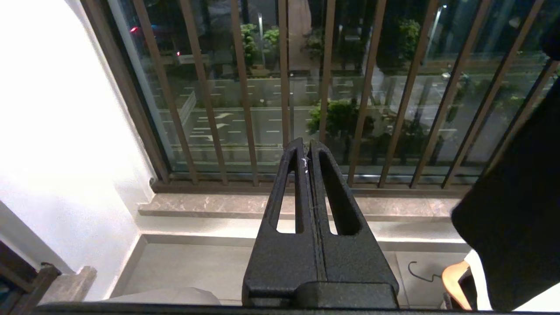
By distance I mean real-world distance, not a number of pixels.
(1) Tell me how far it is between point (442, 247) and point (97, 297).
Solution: 1399 mm
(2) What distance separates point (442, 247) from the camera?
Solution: 1227 mm
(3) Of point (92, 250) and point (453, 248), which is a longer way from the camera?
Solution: point (453, 248)
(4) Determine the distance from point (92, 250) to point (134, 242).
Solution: 236 mm
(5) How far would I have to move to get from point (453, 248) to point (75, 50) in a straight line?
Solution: 1569 mm
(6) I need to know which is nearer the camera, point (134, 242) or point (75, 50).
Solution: point (75, 50)
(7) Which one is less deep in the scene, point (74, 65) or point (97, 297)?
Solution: point (74, 65)
